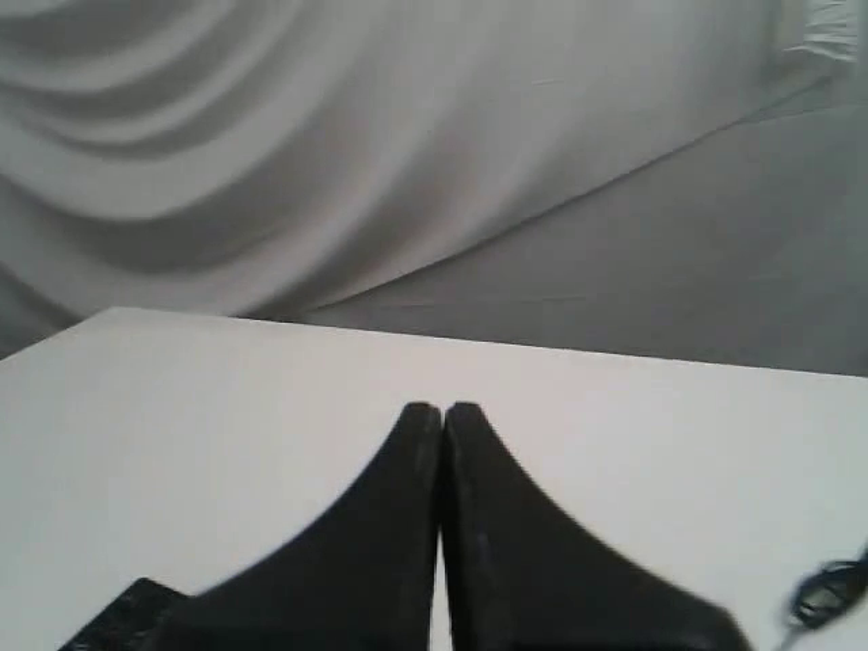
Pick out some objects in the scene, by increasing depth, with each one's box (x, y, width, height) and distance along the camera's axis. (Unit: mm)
black cable: [777, 549, 91, 102], 376 mm
black plastic object: [61, 578, 125, 73], 429 mm
gray curtain: [0, 0, 827, 354], 1121 mm

